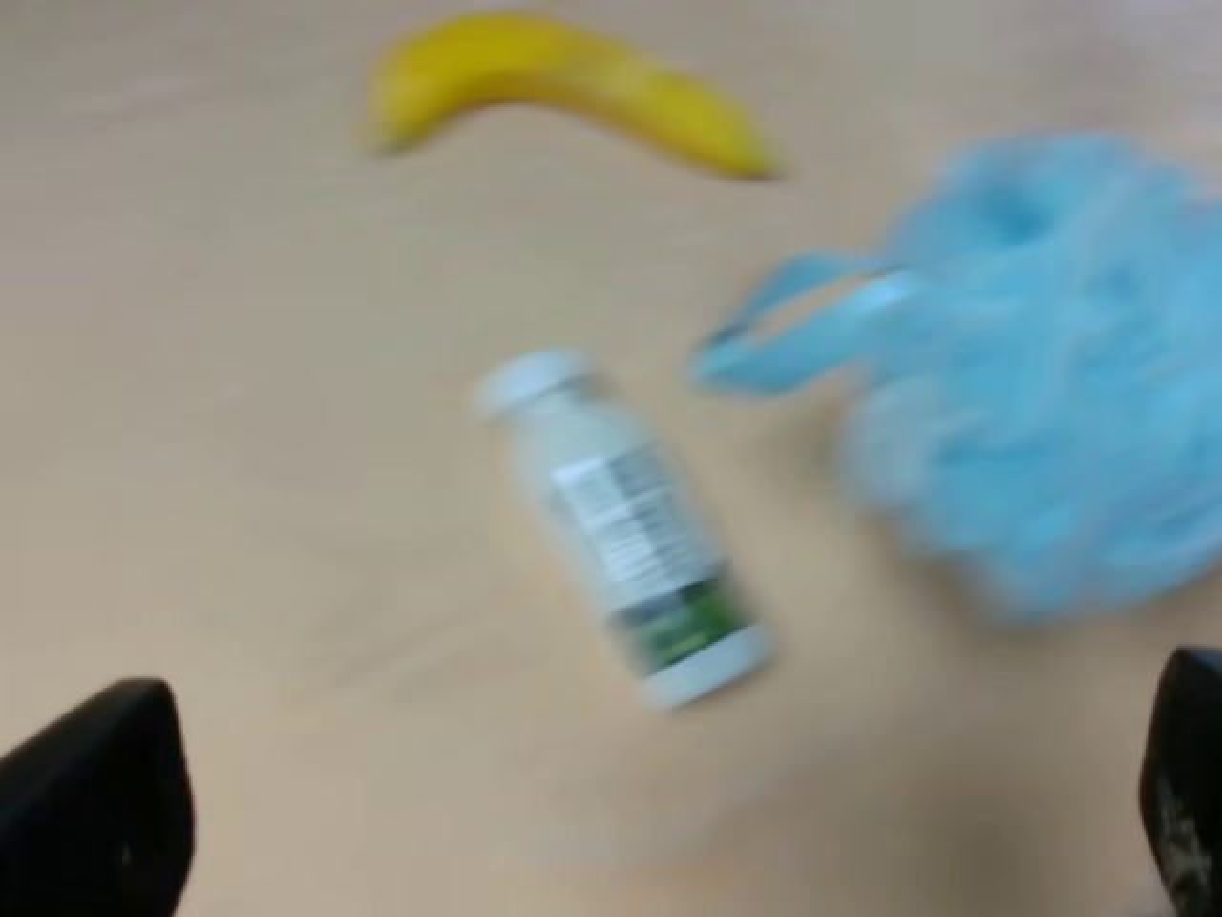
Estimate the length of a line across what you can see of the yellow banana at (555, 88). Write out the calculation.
Physical size: about 16.3 cm
Opposite edges: (373, 75), (733, 102)
Size in the image = sqrt((733 - 373)^2 + (102 - 75)^2) = 361 px
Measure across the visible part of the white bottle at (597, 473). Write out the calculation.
Physical size: about 15.5 cm
Opposite edges: (527, 355), (723, 685)
Size in the image = sqrt((723 - 527)^2 + (685 - 355)^2) = 384 px
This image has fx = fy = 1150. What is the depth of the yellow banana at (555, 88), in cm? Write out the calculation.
Depth = focal length * physical size / size in the image = 1150 * 16.3 / 361 = 51.9 cm
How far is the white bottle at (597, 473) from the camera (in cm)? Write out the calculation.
Depth = focal length * physical size / size in the image = 1150 * 15.5 / 384 = 46.4 cm
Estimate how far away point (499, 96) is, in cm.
52.3
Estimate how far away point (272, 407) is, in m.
0.451
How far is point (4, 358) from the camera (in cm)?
42.3
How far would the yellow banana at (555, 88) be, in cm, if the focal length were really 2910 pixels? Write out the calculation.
Depth = focal length * physical size / size in the image = 2910 * 16.3 / 361 = 131.4 cm
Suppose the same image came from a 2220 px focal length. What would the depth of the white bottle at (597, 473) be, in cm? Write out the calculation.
Depth = focal length * physical size / size in the image = 2220 * 15.5 / 384 = 89.6 cm
